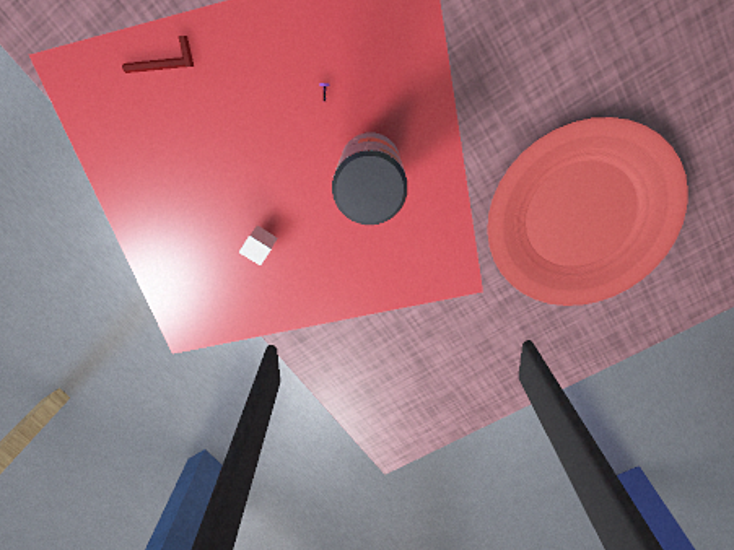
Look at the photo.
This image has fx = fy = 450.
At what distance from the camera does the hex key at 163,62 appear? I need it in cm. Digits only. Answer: 44.5
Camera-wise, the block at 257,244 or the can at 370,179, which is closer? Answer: can
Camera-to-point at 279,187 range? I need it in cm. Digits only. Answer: 50.6
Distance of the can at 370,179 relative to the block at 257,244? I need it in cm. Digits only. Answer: 17.7
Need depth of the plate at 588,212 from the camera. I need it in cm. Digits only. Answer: 51.1
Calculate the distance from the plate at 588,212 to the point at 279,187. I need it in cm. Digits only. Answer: 35.4
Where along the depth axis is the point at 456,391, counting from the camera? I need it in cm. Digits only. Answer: 62.5
